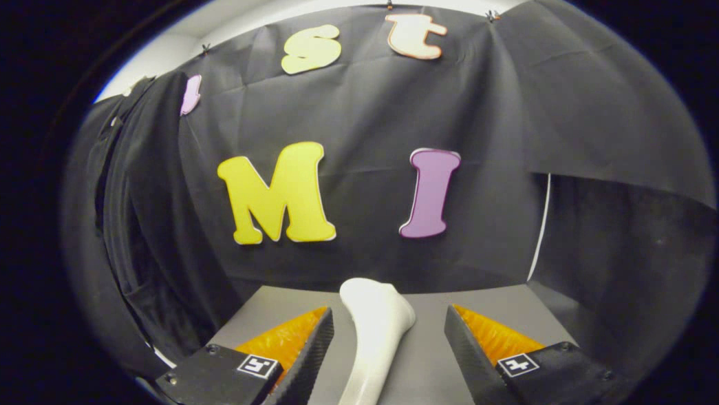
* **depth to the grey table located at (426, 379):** 16.5 centimeters
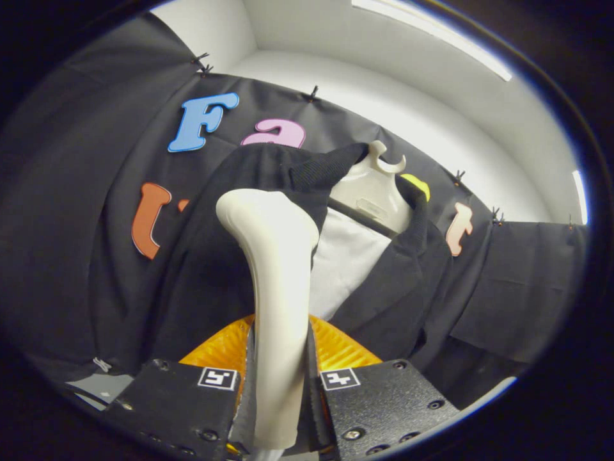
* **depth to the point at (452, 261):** 29.6 centimeters
